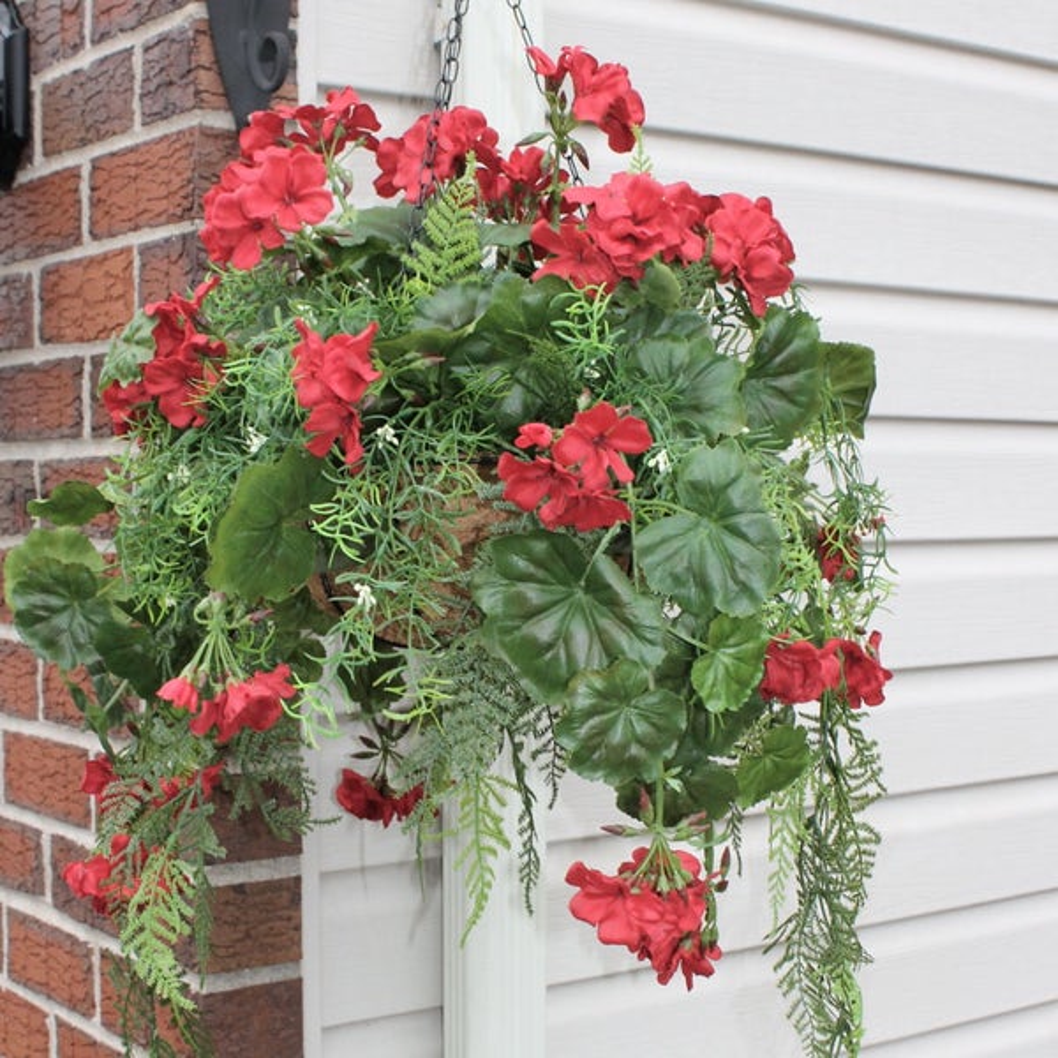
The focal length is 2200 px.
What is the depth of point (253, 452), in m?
1.286
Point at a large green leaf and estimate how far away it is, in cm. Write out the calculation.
Location: (561, 612)
Edge pixels: (475, 577), (663, 655)
Size in pixels = sqrt((663 - 475)^2 + (655 - 577)^2) = 204 px
Physical size: about 11.3 cm
Distance from the camera = focal length * physical size / size in pixels = 2200 * 11.3 / 204 = 121.9 cm
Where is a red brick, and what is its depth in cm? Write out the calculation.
Location: (157, 180)
Edge pixels: (92, 214), (235, 140)
Size in pixels = sqrt((235 - 92)^2 + (214 - 140)^2) = 161 px
Physical size: about 11.3 cm
Distance from the camera = focal length * physical size / size in pixels = 2200 * 11.3 / 161 = 154.4 cm
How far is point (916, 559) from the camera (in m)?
2.045
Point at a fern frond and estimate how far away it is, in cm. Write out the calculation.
Location: (447, 238)
Edge pixels: (425, 295), (471, 164)
Size in pixels = sqrt((471 - 425)^2 + (295 - 164)^2) = 139 px
Physical size: about 8.3 cm
Distance from the camera = focal length * physical size / size in pixels = 2200 * 8.3 / 139 = 131.4 cm
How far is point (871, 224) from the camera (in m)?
1.990
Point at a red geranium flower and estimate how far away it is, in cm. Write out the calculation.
Location: (649, 912)
Edge pixels: (572, 864), (720, 953)
Size in pixels = sqrt((720 - 572)^2 + (953 - 864)^2) = 173 px
Physical size: about 9.7 cm
Distance from the camera = focal length * physical size / size in pixels = 2200 * 9.7 / 173 = 123.4 cm
